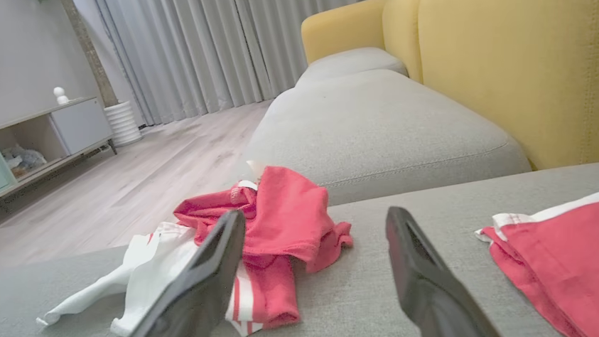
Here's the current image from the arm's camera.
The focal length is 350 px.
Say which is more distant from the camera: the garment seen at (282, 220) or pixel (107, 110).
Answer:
Pixel (107, 110)
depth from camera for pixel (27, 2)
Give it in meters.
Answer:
Roughly 2.825 meters
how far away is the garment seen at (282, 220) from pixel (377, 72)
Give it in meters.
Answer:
Roughly 1.198 meters
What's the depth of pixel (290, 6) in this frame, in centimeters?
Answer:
Roughly 342.7 centimeters
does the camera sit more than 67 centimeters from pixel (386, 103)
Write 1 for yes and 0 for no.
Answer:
1
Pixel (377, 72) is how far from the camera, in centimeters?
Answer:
Roughly 138.1 centimeters
